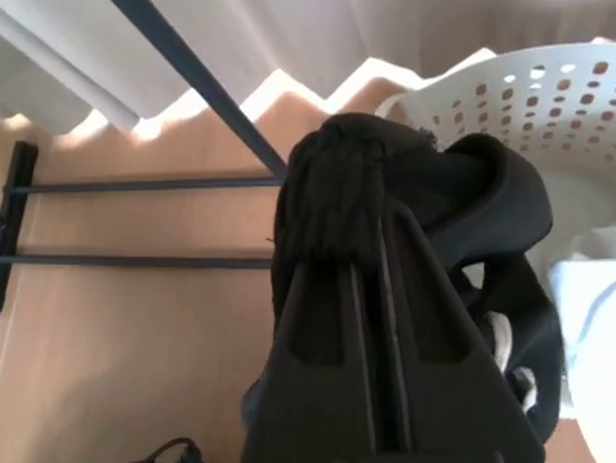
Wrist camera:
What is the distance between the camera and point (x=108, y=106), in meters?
Roughly 1.057 m.
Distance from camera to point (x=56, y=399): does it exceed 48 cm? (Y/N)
Y
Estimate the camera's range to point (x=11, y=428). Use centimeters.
Maybe 102.8 cm.
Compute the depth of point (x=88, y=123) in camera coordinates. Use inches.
It's about 47.4 in away.
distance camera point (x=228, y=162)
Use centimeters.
Maybe 105.5 cm.
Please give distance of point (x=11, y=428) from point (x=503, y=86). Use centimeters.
approx 111.4 cm
